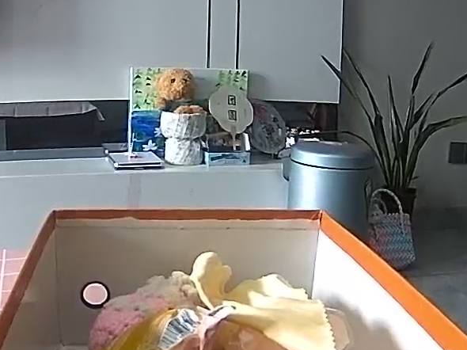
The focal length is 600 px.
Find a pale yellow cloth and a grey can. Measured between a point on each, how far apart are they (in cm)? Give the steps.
Pale yellow cloth: pixel (267, 306), depth ≈ 33.3 cm
Grey can: pixel (328, 173), depth ≈ 156.3 cm
Difference in the image plane ≈ 41.2 cm
Depth difference = 156.3 - 33.3 = 123.0 cm
Distance = √(difference in the image plane² + depth difference²) = √(41.2² + 123.0²) = 129.7 cm
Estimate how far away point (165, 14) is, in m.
1.793
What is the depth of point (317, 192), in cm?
159.2
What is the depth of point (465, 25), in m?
2.022
